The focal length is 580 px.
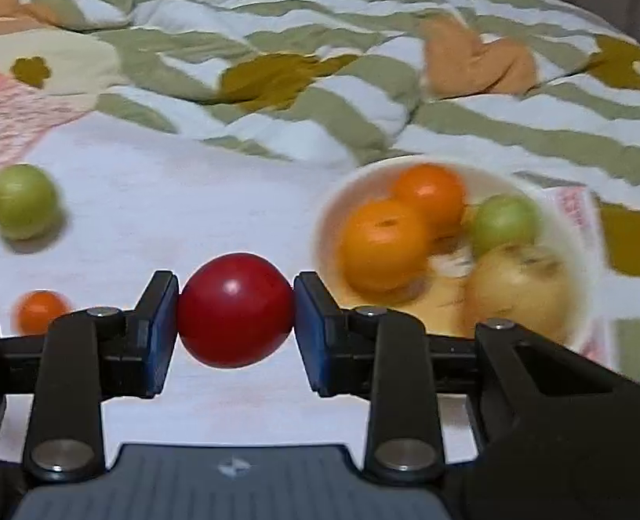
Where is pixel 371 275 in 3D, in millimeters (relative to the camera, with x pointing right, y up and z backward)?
(32, -10, -361)

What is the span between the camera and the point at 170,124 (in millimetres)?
786

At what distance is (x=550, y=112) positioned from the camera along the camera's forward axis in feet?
2.857

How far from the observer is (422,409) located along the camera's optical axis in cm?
7.5

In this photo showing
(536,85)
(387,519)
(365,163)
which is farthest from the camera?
(536,85)

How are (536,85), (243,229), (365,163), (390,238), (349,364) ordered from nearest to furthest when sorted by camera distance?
1. (349,364)
2. (390,238)
3. (243,229)
4. (365,163)
5. (536,85)

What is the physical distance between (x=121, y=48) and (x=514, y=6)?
830 millimetres

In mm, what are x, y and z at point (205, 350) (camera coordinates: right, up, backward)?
(-27, -22, -139)

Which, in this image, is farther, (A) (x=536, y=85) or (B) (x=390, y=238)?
(A) (x=536, y=85)

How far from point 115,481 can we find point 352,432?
11.03 inches

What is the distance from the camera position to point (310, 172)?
0.473 metres

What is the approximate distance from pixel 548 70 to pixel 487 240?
0.694 m

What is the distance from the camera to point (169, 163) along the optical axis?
457 millimetres

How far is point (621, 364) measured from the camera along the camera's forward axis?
524mm

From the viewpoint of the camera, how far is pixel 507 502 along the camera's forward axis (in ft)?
0.181

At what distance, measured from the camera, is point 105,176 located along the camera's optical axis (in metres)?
0.439

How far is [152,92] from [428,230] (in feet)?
1.948

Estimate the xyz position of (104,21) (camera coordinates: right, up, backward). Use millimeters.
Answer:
(-385, 425, -942)

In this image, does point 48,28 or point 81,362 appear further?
point 48,28

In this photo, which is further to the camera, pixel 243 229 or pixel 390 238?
pixel 243 229

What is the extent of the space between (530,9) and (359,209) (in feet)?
3.311

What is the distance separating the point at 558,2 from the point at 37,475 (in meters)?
1.437

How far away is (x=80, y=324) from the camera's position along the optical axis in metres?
0.096
